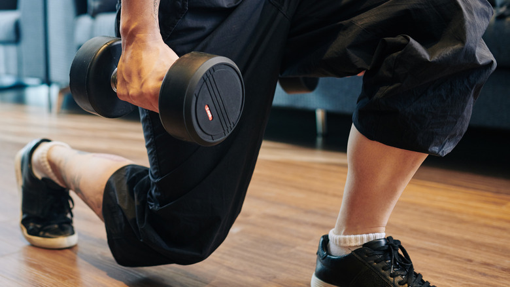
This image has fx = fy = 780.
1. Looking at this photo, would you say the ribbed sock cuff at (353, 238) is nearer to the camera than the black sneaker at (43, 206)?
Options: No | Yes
Yes
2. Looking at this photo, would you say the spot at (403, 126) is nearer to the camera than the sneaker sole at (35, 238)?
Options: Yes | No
Yes
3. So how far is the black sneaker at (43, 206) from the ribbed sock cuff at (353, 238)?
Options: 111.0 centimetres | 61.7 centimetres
61.7 centimetres
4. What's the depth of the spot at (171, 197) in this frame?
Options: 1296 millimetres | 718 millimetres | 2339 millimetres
1296 millimetres
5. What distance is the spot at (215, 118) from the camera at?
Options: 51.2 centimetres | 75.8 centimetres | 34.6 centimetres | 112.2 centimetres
112.2 centimetres
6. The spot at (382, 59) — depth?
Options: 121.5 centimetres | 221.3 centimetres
121.5 centimetres
